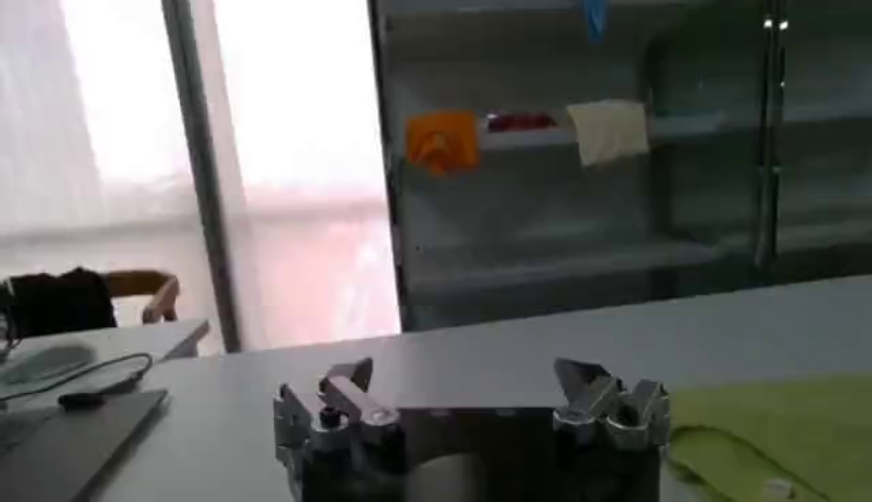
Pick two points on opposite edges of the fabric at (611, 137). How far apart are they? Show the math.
Actual size ≈ 15.1 cm
Edges: (604, 102), (616, 159)
Size in the image = √((616 − 604)² + (159 − 102)²) = 58 px
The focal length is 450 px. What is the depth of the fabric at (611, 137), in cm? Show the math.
Distance = focal length × actual size ÷ size in the image = 450 × 15.1 ÷ 58 = 117.2 cm
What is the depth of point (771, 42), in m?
1.069
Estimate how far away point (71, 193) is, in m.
1.645
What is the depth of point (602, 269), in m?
1.221
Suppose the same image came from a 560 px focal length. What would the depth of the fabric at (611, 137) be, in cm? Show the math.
Distance = focal length × actual size ÷ size in the image = 560 × 15.1 ÷ 58 = 145.8 cm
